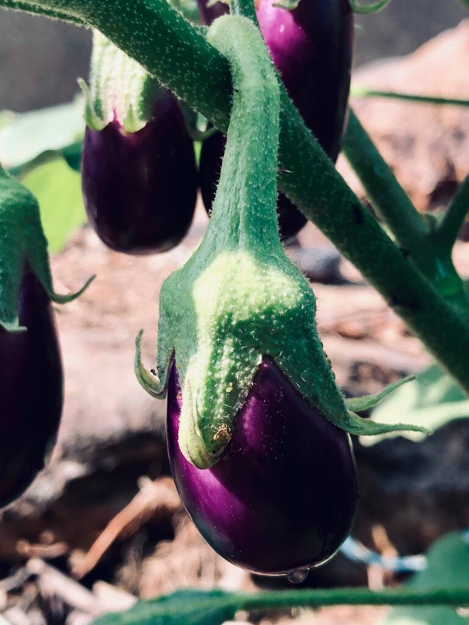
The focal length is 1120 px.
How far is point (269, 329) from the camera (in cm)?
27.3
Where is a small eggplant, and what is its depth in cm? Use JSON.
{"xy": [253, 361], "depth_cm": 27.2}
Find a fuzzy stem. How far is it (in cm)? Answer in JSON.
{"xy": [247, 145], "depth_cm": 27.7}
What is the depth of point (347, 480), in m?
0.282
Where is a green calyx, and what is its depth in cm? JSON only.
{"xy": [242, 278], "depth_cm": 27.5}
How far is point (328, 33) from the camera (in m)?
0.350
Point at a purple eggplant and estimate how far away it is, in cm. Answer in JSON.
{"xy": [270, 480], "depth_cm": 27.1}
